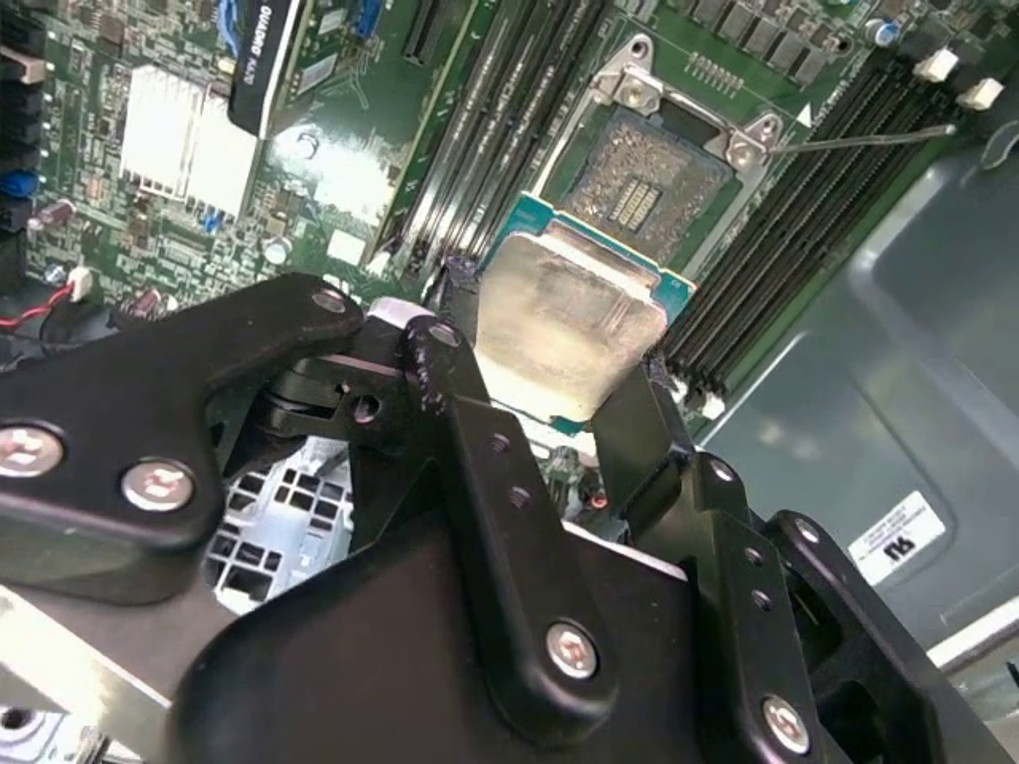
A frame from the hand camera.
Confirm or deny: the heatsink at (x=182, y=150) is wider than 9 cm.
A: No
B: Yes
A
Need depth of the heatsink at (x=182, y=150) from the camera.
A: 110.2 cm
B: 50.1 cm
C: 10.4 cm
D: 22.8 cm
D
